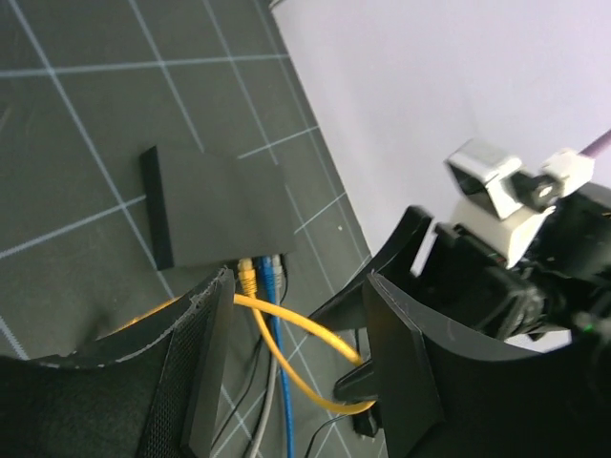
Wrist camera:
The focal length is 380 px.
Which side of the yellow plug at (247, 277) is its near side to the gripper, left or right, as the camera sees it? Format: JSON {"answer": "right"}
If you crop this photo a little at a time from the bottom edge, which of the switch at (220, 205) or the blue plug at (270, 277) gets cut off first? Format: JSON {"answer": "the blue plug"}
